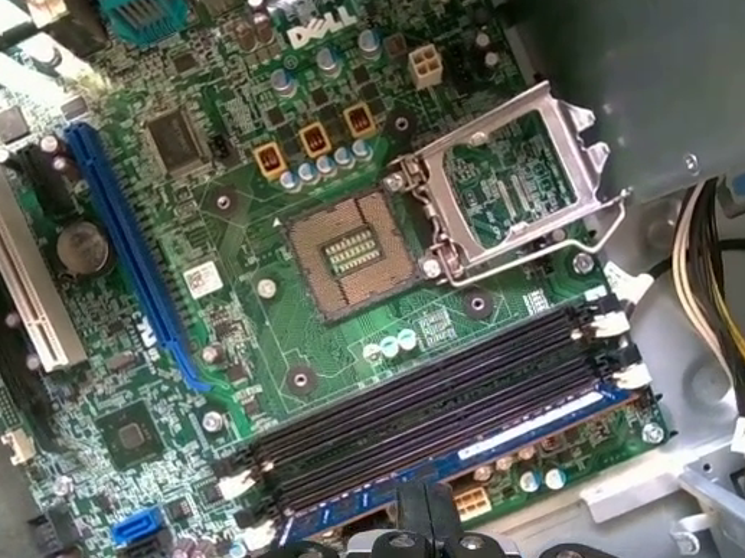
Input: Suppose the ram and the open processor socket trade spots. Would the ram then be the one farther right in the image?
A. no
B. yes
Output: A
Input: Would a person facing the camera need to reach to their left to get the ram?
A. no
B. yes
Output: B
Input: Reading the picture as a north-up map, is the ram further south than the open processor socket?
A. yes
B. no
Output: A
